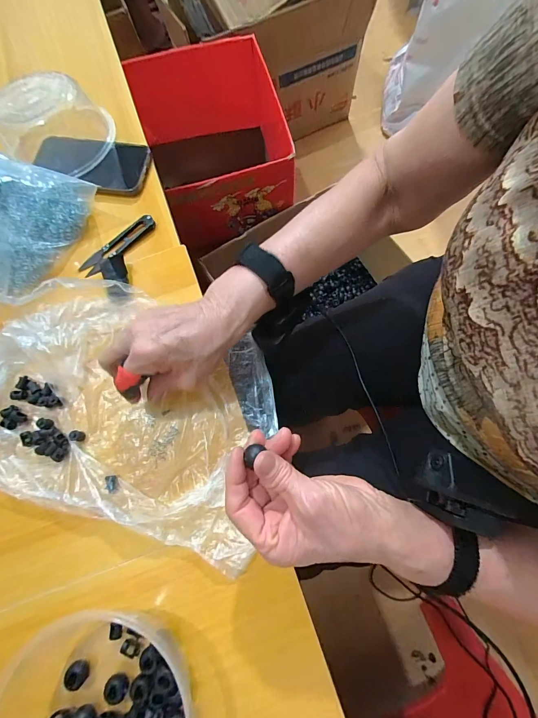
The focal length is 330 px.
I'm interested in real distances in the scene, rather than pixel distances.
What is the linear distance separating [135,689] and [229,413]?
22.5 cm

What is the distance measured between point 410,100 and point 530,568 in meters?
1.211

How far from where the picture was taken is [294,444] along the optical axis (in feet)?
0.806

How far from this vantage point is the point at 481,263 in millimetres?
193

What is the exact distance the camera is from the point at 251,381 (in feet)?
1.083

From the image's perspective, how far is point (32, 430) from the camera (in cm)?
32.4

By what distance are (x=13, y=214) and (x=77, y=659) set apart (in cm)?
43.3

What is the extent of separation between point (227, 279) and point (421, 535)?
239 millimetres

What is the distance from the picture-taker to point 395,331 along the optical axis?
40.1 centimetres

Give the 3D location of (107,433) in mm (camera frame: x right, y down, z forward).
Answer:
(-159, 73, 320)

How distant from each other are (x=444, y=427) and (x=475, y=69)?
0.317 m

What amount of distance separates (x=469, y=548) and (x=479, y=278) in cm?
17.6

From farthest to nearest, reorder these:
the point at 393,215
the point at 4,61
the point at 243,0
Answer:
the point at 243,0 → the point at 4,61 → the point at 393,215

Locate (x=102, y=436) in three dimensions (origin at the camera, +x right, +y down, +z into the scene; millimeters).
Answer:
(-164, 76, 319)

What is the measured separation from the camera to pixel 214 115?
81.7 cm

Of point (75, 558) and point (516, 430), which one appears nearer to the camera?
point (516, 430)

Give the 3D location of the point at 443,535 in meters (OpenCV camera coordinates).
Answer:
(0.116, 0.118, 0.217)

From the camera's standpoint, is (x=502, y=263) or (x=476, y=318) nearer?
(x=502, y=263)

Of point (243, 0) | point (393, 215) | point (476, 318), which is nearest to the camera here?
point (476, 318)

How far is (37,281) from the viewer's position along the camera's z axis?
0.371m

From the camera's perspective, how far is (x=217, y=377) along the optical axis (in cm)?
32.7

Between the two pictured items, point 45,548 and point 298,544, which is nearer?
point 298,544

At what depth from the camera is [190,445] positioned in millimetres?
314
